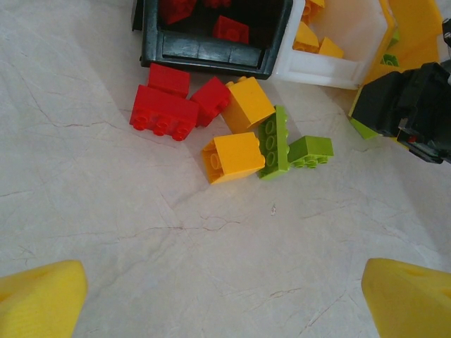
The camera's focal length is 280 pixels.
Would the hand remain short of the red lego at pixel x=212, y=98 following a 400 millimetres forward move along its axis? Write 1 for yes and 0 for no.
0
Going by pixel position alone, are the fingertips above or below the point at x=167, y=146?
Below
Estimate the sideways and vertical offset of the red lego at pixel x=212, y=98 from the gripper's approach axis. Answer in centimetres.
Left 0.8 centimetres / up 2.6 centimetres
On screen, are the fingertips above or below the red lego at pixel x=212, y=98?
Below
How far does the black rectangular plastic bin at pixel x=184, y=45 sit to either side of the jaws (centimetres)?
Left 3.0 centimetres
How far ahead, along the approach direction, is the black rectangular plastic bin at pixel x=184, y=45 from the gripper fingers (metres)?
Approx. 0.177 metres
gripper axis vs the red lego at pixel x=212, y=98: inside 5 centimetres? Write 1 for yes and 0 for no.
1
